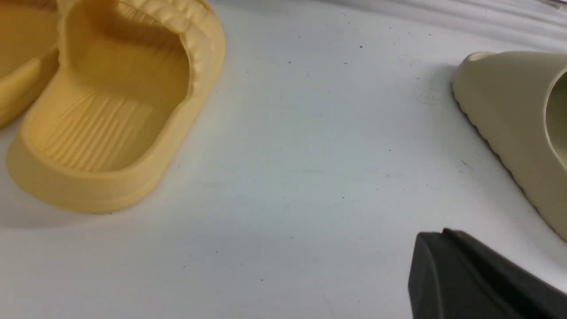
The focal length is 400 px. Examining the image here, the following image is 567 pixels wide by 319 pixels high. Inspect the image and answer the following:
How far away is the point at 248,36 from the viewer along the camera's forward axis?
1.316 ft

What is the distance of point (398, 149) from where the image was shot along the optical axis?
1.077 ft

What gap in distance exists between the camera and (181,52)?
1.066 feet

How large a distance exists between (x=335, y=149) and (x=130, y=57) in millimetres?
175

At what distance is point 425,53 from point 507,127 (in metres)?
0.162

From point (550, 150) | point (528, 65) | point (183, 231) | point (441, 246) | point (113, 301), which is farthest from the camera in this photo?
point (528, 65)

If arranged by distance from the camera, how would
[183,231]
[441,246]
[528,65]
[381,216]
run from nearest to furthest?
1. [441,246]
2. [183,231]
3. [381,216]
4. [528,65]

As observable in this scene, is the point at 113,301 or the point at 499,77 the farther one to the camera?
the point at 499,77

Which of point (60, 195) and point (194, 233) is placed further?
point (194, 233)

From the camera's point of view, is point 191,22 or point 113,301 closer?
point 113,301

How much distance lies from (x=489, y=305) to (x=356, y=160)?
22.4 cm

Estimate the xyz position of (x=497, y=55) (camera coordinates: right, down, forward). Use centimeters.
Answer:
(20.3, -10.4, 38.6)

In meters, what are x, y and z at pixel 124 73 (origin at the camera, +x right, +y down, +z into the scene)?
(-0.119, -0.067, 0.296)

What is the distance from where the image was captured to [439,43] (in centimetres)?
49.1

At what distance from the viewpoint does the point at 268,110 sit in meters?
0.326

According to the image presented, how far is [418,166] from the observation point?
31.8 cm

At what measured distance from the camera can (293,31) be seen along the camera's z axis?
1.413 ft

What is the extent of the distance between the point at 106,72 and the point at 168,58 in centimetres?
4.9

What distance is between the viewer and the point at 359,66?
0.410 m

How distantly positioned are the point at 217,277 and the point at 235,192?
60 millimetres

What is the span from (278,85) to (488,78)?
194 mm

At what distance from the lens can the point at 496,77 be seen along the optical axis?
0.363m

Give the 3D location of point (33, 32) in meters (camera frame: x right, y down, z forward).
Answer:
(-0.193, -0.102, 0.308)
